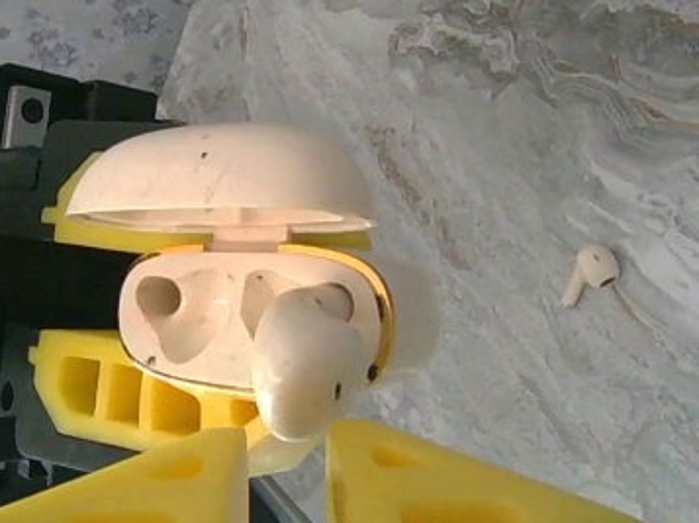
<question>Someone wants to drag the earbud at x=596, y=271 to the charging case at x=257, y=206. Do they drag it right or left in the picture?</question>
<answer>left</answer>
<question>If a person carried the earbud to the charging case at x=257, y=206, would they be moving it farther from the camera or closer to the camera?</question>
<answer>closer</answer>
